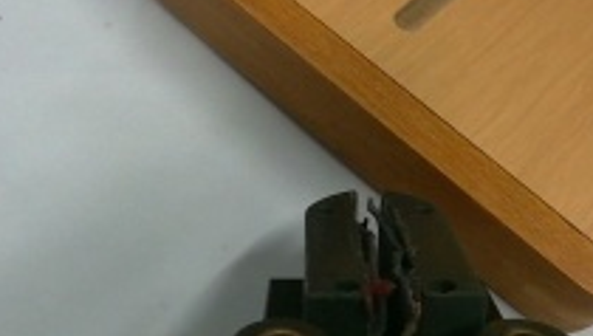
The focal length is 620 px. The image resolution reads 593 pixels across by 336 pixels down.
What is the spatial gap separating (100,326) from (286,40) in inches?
2.38

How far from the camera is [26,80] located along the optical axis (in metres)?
0.130

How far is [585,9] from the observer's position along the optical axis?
0.397 feet

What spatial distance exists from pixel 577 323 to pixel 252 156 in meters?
0.068

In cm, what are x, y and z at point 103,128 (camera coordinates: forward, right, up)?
(12.6, -3.9, 0.8)

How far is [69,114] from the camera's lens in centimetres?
12.7

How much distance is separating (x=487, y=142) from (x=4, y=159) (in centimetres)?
9.1

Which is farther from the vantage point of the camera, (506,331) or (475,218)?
(475,218)

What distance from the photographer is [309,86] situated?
115 millimetres

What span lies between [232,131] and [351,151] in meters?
0.026

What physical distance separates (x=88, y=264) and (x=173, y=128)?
0.032 metres

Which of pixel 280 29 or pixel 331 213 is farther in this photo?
pixel 280 29

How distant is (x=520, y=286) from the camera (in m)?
0.106

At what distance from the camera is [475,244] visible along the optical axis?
0.108 m

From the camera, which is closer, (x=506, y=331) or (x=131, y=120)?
(x=506, y=331)

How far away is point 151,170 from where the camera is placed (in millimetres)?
122

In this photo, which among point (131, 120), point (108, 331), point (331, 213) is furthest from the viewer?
point (131, 120)

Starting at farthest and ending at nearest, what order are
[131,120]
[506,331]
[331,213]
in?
[131,120] → [331,213] → [506,331]

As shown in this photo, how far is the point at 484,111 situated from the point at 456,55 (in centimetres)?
1.3

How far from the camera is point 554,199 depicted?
3.95 inches

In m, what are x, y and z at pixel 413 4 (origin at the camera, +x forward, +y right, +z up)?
(0.119, 0.022, 0.031)

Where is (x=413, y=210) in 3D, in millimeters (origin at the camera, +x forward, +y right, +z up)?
(87, 17, -6)

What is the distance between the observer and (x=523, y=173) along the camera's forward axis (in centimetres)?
10.2
